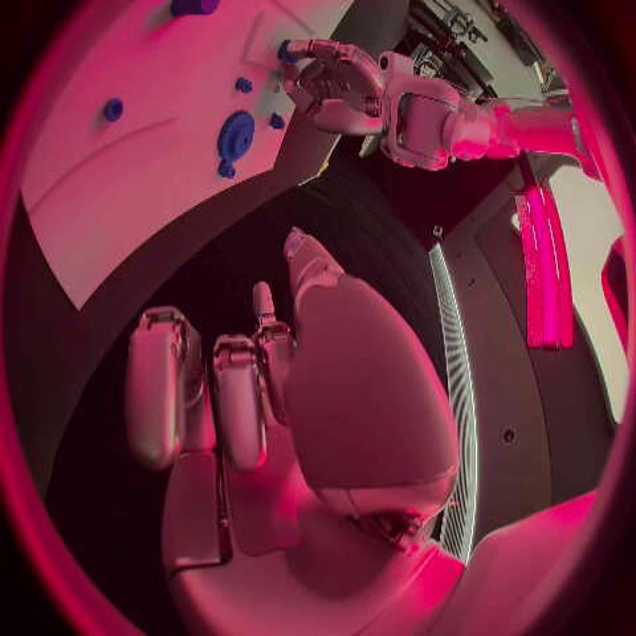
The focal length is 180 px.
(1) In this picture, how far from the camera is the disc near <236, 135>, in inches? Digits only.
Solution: 6.8
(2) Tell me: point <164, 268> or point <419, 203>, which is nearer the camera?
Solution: point <164, 268>
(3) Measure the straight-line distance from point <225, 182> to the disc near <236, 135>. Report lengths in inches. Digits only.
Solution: 3.3
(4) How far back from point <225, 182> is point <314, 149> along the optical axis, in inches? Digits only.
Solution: 9.3
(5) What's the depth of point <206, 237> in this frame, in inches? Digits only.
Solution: 11.8
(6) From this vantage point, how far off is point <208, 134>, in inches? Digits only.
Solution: 5.8
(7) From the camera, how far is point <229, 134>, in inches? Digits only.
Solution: 6.5
